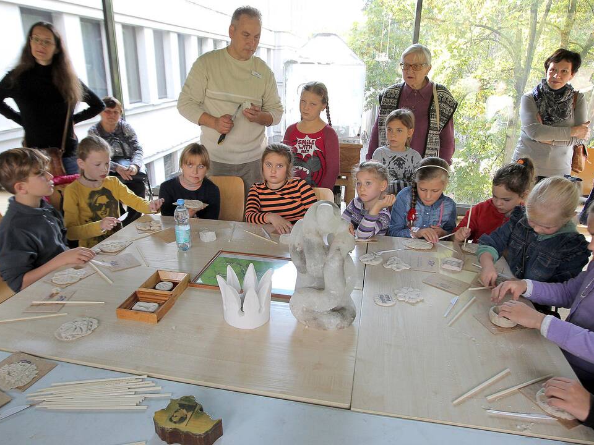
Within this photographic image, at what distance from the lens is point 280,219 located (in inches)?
93.7

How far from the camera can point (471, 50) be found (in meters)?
4.35

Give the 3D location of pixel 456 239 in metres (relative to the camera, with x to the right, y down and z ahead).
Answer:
(0.93, 0.10, 2.29)

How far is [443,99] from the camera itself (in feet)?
10.6

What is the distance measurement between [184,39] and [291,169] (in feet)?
15.4

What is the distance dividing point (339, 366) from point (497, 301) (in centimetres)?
81

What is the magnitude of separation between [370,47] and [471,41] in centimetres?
110

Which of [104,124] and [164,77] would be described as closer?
[104,124]

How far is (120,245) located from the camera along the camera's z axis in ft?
6.82

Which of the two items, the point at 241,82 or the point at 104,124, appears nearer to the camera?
the point at 241,82

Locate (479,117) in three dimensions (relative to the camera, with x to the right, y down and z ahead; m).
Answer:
(2.13, -1.22, 4.57)

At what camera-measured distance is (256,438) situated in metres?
1.04

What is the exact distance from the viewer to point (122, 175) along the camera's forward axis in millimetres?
3643

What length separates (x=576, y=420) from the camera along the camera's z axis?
3.54 feet

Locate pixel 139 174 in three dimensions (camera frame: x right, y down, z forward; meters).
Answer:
(-1.53, -0.47, 3.93)

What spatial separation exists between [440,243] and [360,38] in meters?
3.21

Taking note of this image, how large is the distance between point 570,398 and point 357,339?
2.10ft

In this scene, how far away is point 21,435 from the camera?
105cm

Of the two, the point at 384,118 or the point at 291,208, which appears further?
the point at 384,118

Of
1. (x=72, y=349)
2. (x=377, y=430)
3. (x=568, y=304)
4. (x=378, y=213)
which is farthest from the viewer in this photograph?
(x=378, y=213)

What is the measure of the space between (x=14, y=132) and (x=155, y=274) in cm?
530

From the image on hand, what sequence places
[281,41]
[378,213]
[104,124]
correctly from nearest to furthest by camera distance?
[378,213]
[104,124]
[281,41]

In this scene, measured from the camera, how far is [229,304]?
1463mm
